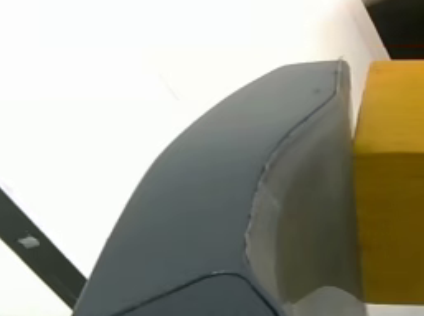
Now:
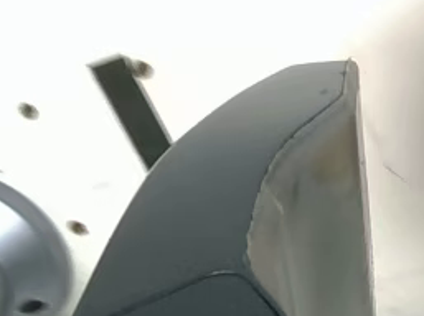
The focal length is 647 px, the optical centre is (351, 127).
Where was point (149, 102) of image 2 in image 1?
out of view
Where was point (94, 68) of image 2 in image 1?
out of view
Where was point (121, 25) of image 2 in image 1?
out of view
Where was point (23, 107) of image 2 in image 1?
out of view
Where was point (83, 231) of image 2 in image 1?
out of view
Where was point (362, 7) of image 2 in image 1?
[163, 6]
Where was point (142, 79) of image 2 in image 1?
out of view
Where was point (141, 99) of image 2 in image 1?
out of view
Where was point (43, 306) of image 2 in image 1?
out of view
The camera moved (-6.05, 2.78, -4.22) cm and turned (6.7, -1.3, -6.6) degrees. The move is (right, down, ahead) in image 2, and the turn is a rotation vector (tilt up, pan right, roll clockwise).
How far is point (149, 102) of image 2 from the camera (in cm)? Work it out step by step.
Same point in image 1: out of view, so can't triangulate
Depth ≈ 29.8 cm
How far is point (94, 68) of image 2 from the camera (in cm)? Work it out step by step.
Same point in image 1: out of view, so can't triangulate
Depth ≈ 29.2 cm
